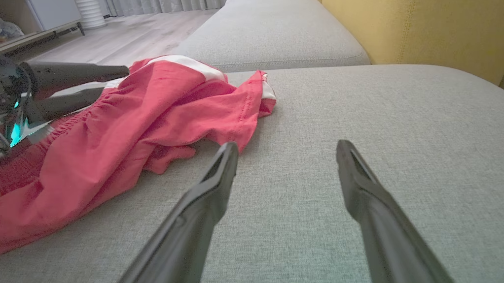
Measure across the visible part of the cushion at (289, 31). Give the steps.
True size ≈ 48.5 cm
Opposite edges: (189, 37), (345, 28)
Apparent size = √((345 − 189)² + (37 − 28)²) = 156 px
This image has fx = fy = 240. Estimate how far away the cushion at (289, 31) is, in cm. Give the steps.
Distance = focal length × true size / apparent size = 240 × 48.5 / 156 = 74.6 cm
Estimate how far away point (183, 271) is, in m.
0.062
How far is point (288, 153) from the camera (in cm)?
23.8
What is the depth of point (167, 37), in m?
2.207
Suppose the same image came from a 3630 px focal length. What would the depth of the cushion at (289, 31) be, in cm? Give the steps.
Distance = focal length × true size / apparent size = 3630 × 48.5 / 156 = 1128.6 cm
